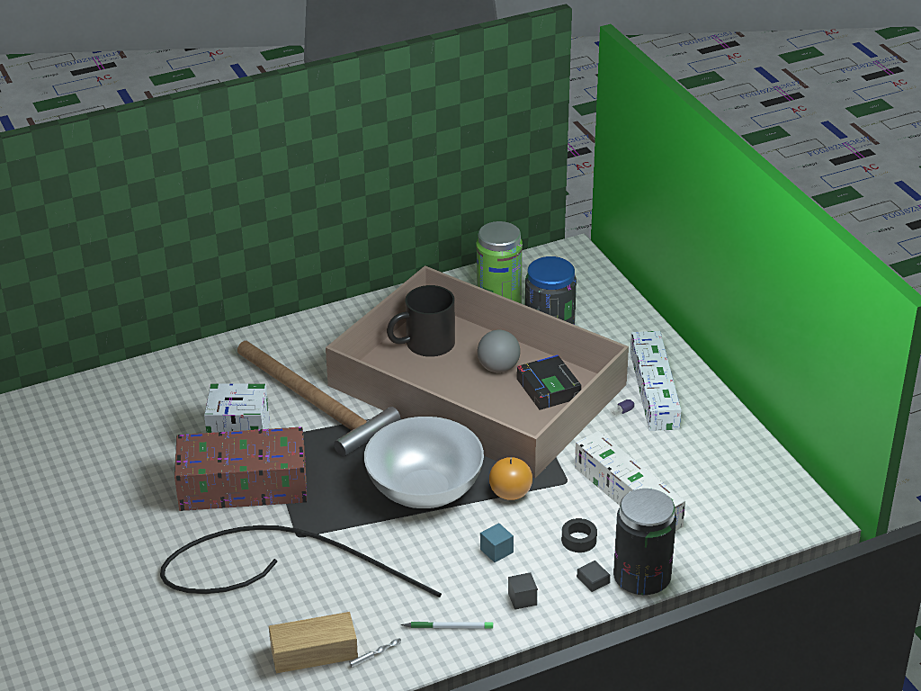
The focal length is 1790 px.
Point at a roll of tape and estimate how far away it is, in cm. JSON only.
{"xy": [578, 542], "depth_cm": 246.5}
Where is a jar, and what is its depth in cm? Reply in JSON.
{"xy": [500, 260], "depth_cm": 282.1}
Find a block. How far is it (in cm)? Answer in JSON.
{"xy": [593, 576], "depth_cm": 241.5}
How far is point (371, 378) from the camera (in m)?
2.696
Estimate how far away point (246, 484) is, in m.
2.528
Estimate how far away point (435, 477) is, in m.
2.594
